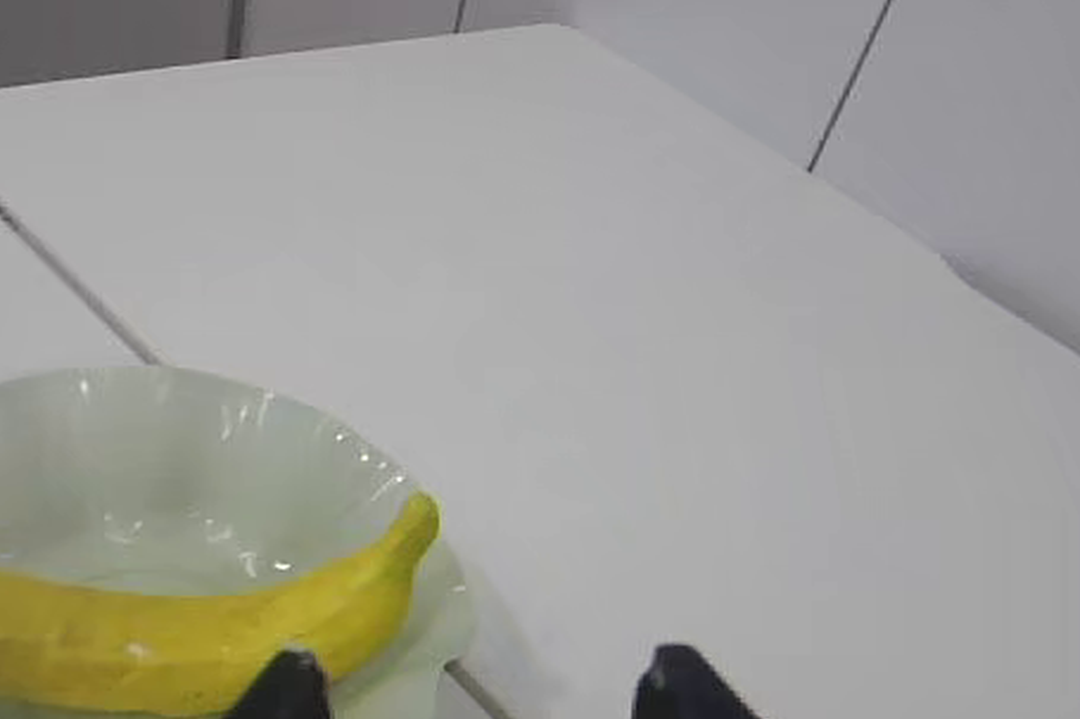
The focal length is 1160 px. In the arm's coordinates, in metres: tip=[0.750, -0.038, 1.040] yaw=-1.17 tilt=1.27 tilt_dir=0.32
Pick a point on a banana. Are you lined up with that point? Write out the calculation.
Banana: at (105, 627)
Going straight down, the gripper lands: below the image
Gap right in the image: about -0.064 m
Gap up in the image: about 0.178 m
Image right, in the arm's axes = (cos(yaw), sin(yaw)) = (cos(-1.17), sin(-1.17)) = (0.390, -0.921)
Image up, in the arm's axes = (-sin(yaw), cos(yaw)) = (0.921, 0.390)
Move = gap right * image right + gap up * image up = -0.064 * (0.390, -0.921) + 0.178 * (0.921, 0.390) = (0.139, 0.128) m
Target = tip + move = (0.750, -0.038) + (0.139, 0.128) = (0.889, 0.090) m
Distance to move = sqrt(0.139^2 + 0.128^2) = 0.189 m
Lined up (within 0.02 m)? 0.189 >= 0.02, so no
